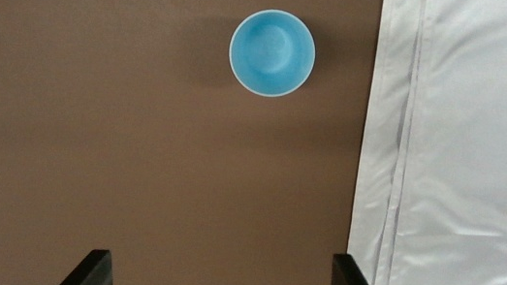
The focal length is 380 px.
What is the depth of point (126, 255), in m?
0.485
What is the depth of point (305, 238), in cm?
47.3
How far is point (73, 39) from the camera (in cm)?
41.6
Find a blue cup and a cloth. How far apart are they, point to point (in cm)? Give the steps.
Blue cup: pixel (271, 53), depth ~ 41.2 cm
Cloth: pixel (476, 86), depth ~ 41.7 cm
Offset across the image ~ 23.2 cm
Depth offset = 41.7 - 41.2 = 0.5 cm
Straight-line distance = sqrt(offset across the image**2 + depth offset**2) = sqrt(23.2**2 + 0.5**2) = 23.2 cm
